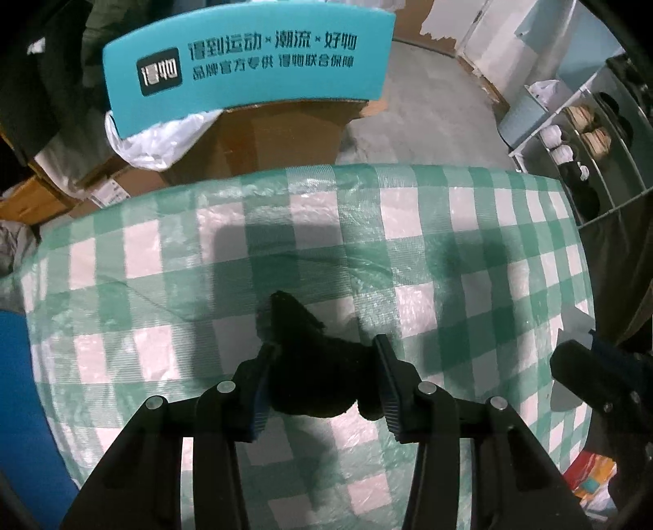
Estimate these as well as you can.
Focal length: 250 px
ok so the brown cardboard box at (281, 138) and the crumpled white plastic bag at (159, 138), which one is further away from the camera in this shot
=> brown cardboard box
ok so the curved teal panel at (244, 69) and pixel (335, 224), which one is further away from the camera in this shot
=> curved teal panel at (244, 69)
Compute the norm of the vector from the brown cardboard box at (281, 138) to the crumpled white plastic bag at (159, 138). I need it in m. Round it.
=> 0.18
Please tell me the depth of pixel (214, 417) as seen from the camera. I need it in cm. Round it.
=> 6
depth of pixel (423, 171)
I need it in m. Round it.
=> 0.17
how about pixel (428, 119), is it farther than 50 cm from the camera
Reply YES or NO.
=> YES
